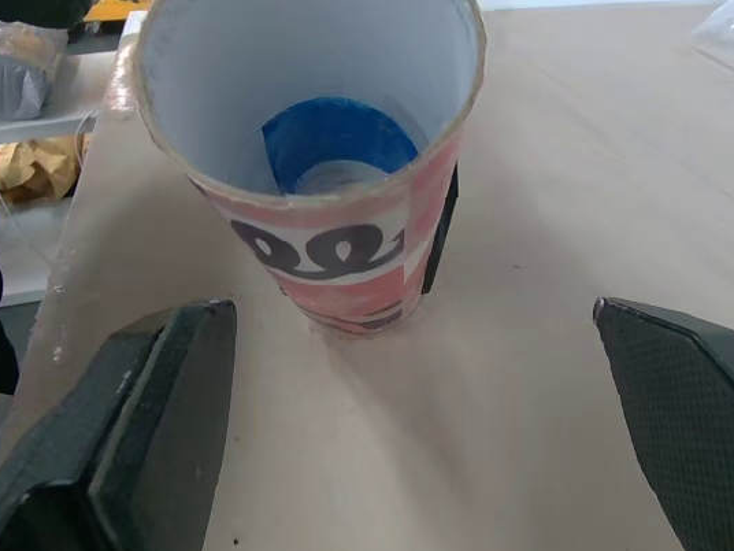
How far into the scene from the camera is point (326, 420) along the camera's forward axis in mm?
189

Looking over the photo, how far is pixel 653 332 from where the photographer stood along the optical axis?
0.08 metres

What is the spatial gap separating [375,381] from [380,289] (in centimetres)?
5.9

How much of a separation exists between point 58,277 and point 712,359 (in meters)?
0.25

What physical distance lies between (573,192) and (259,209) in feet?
0.78

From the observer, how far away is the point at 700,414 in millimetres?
72

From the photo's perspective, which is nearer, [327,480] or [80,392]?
[80,392]

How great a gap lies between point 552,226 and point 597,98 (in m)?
0.19

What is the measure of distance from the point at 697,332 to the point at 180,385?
0.233 ft

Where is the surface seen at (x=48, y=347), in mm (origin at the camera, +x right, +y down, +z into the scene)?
(-125, 28, 208)

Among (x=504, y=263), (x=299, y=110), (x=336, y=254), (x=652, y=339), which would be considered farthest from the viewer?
(x=504, y=263)

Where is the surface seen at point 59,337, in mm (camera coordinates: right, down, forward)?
(-123, 25, 212)

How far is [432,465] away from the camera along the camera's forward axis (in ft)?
0.58

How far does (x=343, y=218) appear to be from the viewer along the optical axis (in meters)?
0.11

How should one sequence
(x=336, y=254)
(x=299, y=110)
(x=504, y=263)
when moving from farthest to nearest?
(x=504, y=263) → (x=299, y=110) → (x=336, y=254)

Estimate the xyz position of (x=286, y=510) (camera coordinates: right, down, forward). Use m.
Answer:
(-0.024, 0.071, 0.163)

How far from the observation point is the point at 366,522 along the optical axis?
161 millimetres

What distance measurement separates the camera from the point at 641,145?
34.4 cm

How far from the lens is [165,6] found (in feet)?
0.34

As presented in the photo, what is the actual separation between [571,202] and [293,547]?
223mm

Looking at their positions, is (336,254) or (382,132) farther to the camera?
(382,132)

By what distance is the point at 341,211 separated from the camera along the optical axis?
10.6cm

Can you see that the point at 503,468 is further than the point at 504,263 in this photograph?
No
